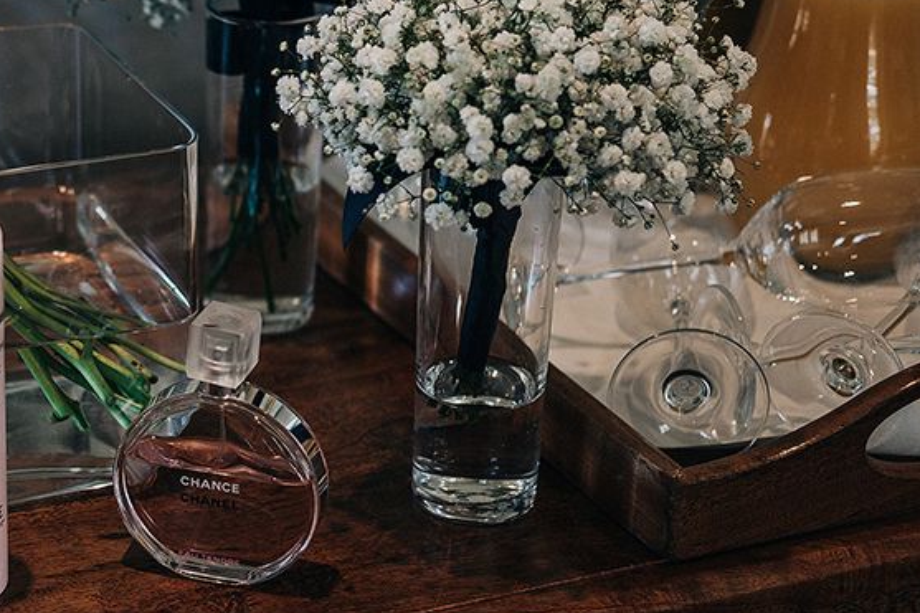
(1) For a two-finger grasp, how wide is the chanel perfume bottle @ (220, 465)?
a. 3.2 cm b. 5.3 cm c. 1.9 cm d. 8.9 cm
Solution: d
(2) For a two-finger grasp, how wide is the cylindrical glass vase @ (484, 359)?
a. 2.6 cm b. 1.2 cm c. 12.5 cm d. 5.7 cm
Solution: d
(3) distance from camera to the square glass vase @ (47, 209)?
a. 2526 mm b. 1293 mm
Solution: b
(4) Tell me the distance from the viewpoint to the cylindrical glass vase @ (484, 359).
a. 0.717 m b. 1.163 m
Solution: b
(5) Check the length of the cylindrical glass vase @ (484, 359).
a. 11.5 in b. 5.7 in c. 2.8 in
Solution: b
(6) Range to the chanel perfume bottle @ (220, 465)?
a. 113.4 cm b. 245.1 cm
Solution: a
